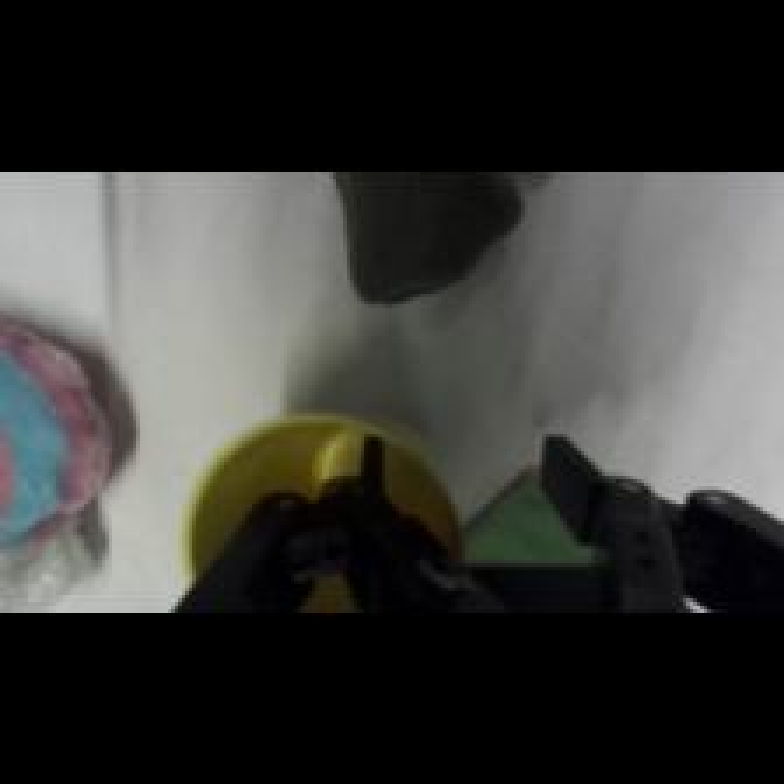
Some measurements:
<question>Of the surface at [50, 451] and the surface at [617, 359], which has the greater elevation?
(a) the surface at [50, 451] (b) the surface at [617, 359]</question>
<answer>a</answer>
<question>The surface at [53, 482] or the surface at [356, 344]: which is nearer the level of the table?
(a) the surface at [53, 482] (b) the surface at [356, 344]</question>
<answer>b</answer>
